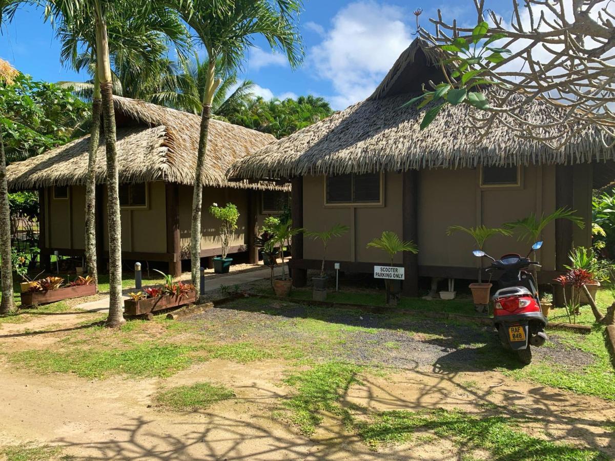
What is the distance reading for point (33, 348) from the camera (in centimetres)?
561

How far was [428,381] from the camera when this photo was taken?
431 cm

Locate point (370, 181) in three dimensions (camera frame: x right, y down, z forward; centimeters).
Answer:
(120, -93, 873)

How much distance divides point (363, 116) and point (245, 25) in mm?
2938

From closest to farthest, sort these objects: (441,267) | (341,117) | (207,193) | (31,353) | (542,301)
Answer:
(31,353), (542,301), (441,267), (341,117), (207,193)

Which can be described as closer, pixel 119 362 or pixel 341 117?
pixel 119 362

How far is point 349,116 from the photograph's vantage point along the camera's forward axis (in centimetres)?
960

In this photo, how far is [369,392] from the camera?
4.04 meters

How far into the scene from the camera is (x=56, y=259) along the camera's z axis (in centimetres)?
1259

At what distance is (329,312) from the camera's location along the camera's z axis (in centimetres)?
742

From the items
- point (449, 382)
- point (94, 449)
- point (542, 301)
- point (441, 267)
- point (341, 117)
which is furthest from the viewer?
point (341, 117)

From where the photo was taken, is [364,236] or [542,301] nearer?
[542,301]

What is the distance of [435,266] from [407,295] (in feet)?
2.29

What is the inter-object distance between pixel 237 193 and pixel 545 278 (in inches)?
356

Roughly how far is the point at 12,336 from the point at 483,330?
625 cm

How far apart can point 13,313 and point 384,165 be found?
6418mm

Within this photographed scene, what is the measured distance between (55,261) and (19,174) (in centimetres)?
295

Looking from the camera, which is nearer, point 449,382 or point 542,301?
point 449,382

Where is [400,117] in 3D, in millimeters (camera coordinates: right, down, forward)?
(1743, -2118, 8633)

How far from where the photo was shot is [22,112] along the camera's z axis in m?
11.1

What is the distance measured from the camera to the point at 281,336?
19.5ft

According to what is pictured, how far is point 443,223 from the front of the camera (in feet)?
26.6

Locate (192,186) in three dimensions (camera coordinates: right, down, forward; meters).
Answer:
(-3.06, -1.17, 12.30)
